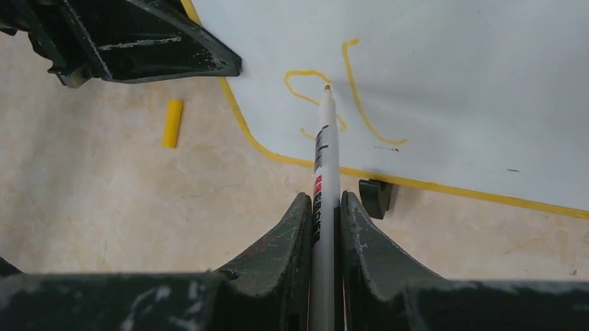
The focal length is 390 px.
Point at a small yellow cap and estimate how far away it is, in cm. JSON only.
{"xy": [171, 123], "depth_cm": 33.4}
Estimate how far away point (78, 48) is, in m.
0.217
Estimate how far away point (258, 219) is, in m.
0.298
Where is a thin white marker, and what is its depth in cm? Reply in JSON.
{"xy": [324, 153], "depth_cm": 15.9}
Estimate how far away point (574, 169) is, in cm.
18.5
